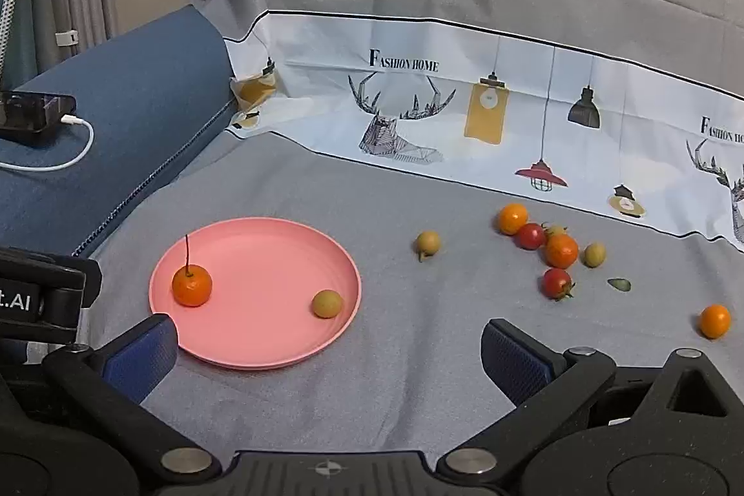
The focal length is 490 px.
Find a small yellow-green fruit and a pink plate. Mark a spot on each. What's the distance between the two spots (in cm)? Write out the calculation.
Small yellow-green fruit: pixel (325, 306), depth ≈ 43.6 cm
Pink plate: pixel (268, 268), depth ≈ 48.9 cm
Difference in the image plane ≈ 6.5 cm
Depth difference = 48.9 - 43.6 = 5.3 cm
Straight-line distance = √(difference in the image plane² + depth difference²) = √(6.5² + 5.3²) = 8.4 cm
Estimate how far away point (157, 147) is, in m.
0.578
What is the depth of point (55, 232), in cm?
40.8
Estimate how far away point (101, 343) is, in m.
0.392
